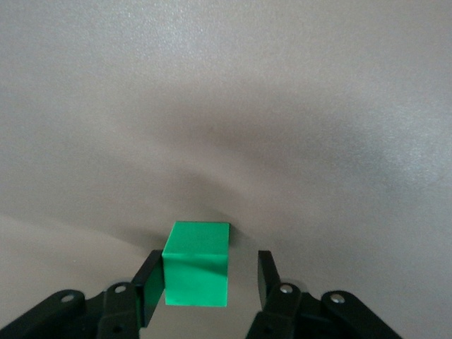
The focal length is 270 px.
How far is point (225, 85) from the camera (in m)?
0.146
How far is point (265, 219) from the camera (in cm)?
17.3
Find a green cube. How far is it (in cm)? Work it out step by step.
Position in the image: (195, 251)
Edges: (194, 305), (196, 221)
Span in the image = sqrt((196 - 194)^2 + (305 - 221)^2) = 84 px
True span: about 4.8 cm
Distance from the camera = focal length * true span / span in the image = 270 * 4.8 / 84 = 15.4 cm
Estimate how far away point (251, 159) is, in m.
0.159
